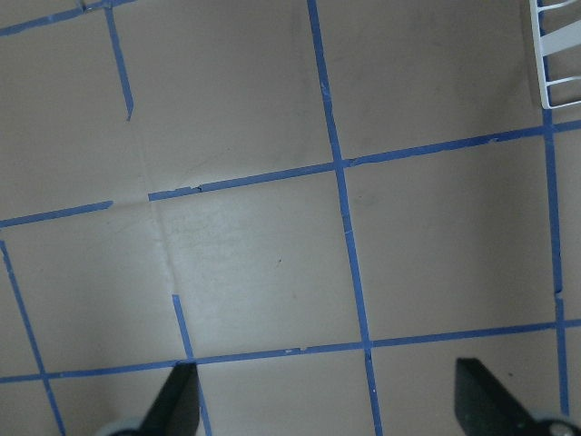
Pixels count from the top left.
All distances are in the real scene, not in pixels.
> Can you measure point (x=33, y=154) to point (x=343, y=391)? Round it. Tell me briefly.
Around 52 cm.
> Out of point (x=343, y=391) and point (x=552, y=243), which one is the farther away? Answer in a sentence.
Point (x=343, y=391), it's more distant.
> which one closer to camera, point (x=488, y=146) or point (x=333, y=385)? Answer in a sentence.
Point (x=488, y=146) is nearer.
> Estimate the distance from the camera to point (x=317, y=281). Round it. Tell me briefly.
Roughly 55 cm from the viewpoint.
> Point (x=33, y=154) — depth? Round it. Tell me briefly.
Estimated at 56 cm.
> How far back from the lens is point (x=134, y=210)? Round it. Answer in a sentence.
I'd estimate 56 cm.
